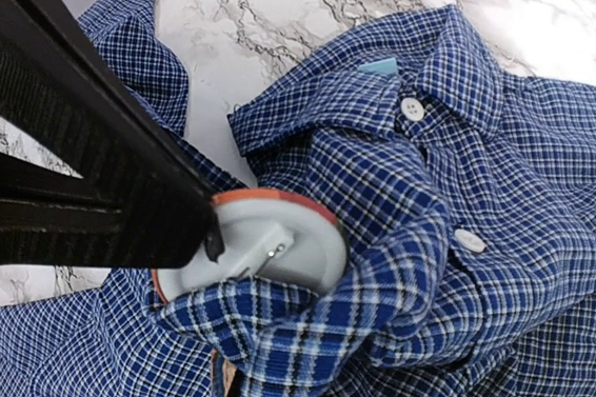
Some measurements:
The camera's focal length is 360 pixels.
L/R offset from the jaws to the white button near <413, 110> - 0.069 meters right.
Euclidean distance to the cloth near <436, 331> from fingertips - 0.047 meters.
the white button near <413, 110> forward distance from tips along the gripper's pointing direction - 0.092 meters.
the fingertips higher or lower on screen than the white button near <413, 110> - Lower.
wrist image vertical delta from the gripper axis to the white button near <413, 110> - 0.044 meters up.
